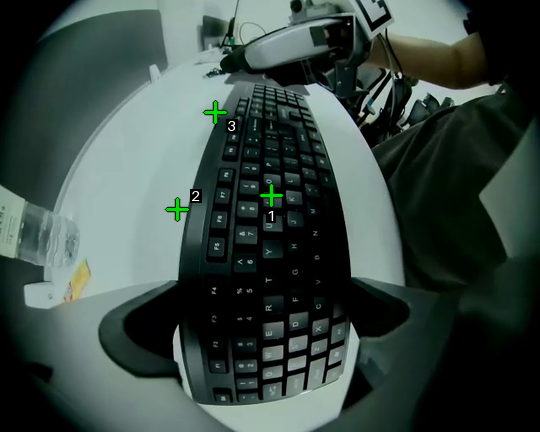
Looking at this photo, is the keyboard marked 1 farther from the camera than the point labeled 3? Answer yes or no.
no
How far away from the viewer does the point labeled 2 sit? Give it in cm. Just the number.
10.6
